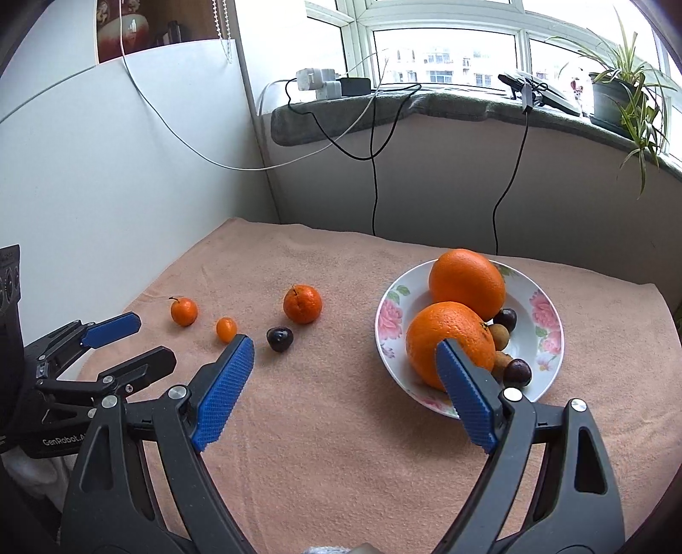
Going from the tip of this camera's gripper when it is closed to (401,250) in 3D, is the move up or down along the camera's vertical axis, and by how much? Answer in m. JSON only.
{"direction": "up", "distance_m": 0.061}

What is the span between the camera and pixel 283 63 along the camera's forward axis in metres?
0.498

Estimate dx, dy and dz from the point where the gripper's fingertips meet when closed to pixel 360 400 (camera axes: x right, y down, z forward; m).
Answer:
(0.013, 0.072, 0.068)

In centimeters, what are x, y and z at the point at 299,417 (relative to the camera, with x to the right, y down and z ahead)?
(-3.6, 12.2, 18.9)

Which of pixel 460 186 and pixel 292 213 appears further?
pixel 292 213

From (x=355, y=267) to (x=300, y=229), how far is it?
0.139m

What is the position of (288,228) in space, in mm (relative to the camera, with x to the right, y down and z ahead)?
(-91, -68, 428)

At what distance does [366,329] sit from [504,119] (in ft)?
1.218

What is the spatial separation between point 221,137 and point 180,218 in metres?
0.181

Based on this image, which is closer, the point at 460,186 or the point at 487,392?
the point at 487,392

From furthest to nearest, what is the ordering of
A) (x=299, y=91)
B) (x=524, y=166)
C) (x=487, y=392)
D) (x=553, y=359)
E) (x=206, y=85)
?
(x=299, y=91) → (x=206, y=85) → (x=524, y=166) → (x=553, y=359) → (x=487, y=392)

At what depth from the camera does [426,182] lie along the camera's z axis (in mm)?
421

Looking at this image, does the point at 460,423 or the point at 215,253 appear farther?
the point at 215,253

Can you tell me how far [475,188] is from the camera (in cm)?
38.8

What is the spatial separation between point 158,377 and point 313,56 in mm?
919

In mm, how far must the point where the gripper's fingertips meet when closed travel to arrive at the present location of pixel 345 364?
111

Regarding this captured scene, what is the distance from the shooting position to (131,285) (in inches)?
12.55

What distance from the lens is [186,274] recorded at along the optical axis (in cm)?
37.3

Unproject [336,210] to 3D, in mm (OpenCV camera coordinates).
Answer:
(-15, -123, 543)

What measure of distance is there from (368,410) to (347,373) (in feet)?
0.135

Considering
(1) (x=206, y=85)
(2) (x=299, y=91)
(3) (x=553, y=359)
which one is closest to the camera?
(3) (x=553, y=359)

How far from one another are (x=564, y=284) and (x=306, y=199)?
512 millimetres

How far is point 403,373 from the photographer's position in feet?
0.602

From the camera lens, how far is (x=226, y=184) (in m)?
0.474

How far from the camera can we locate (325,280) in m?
0.316

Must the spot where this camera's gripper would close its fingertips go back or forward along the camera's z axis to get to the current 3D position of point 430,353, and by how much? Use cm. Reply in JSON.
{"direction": "forward", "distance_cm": 3.2}

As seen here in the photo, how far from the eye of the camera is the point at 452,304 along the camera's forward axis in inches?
7.19
